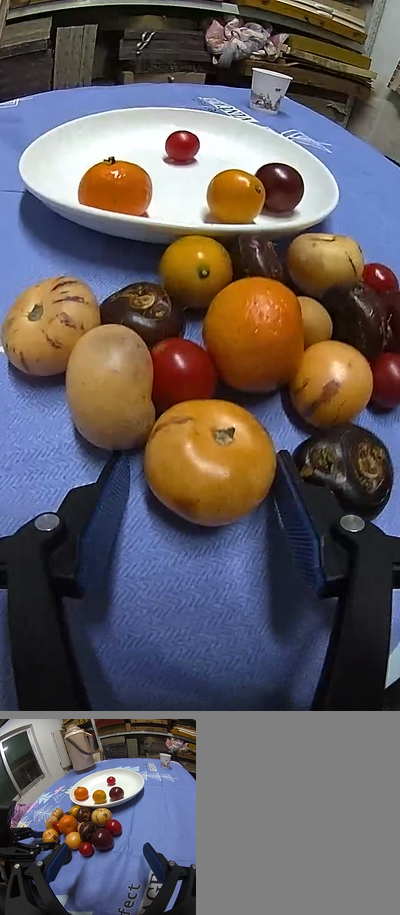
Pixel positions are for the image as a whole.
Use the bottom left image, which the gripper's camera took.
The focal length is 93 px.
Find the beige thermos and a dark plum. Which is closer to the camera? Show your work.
Beige thermos: at (80, 750), depth ≈ 44.0 cm
Dark plum: at (102, 838), depth ≈ 15.1 cm
Comparison: 15.1 < 44.0
Answer: dark plum
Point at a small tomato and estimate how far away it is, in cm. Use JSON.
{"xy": [85, 849], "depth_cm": 15.7}
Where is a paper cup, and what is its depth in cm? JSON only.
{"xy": [165, 760], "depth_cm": 35.4}
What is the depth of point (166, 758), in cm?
33.9
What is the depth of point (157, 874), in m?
0.069
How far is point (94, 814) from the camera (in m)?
0.194
